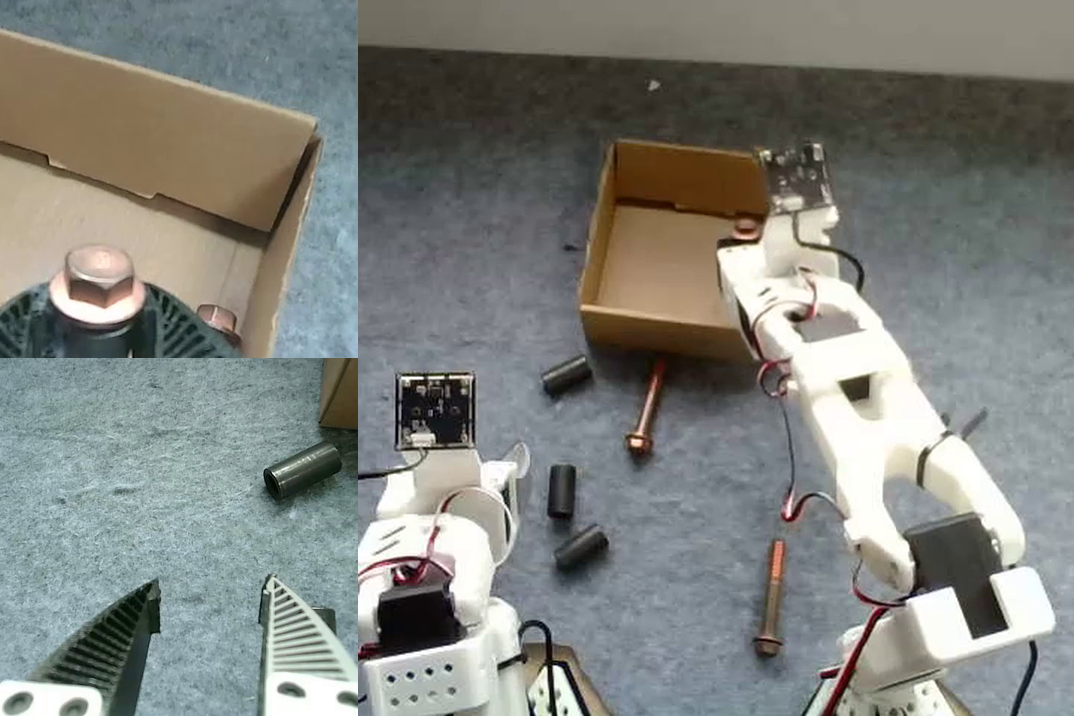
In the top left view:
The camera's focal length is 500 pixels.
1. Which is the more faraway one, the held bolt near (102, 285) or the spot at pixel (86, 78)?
The spot at pixel (86, 78)
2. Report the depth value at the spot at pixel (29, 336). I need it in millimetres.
100 millimetres
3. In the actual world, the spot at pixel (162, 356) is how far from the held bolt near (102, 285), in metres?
0.020 metres
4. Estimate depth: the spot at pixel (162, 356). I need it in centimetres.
9.6 centimetres
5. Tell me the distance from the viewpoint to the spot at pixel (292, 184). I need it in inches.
7.7 inches
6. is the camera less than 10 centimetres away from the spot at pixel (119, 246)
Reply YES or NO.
NO
